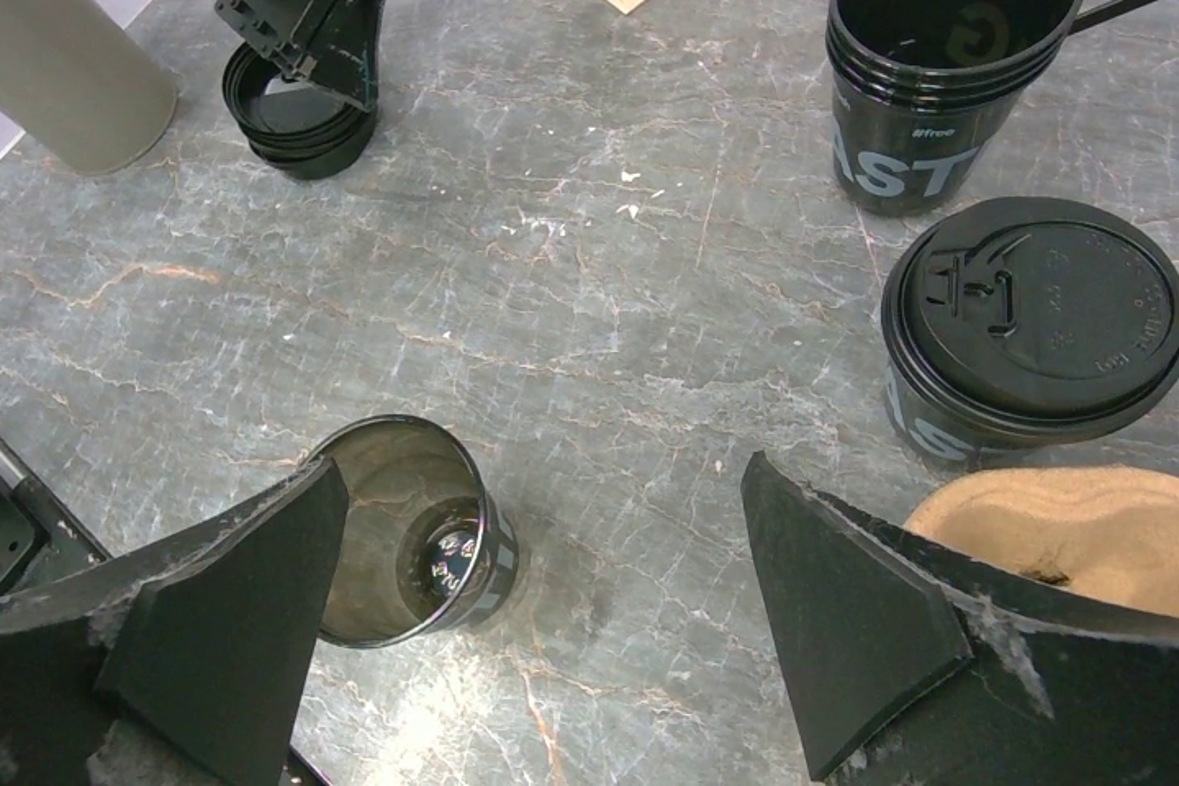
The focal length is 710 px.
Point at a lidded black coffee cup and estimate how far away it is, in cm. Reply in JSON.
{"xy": [1035, 320], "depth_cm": 22.9}
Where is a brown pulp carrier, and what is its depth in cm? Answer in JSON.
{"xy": [1119, 533], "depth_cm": 23.3}
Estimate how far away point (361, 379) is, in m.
0.409
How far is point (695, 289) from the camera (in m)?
0.378
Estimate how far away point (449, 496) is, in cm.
33.8
